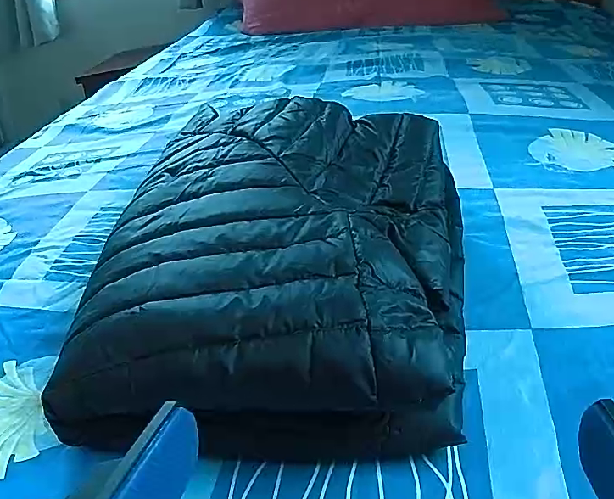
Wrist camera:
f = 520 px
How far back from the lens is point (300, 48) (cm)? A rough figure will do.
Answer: Approx. 120 cm.
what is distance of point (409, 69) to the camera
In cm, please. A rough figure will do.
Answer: Approx. 94 cm.
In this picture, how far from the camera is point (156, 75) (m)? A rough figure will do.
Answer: Approx. 1.16 m.
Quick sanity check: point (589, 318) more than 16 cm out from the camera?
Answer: Yes.
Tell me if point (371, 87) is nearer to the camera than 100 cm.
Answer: Yes.
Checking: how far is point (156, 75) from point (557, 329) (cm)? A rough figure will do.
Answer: Approx. 108 cm.
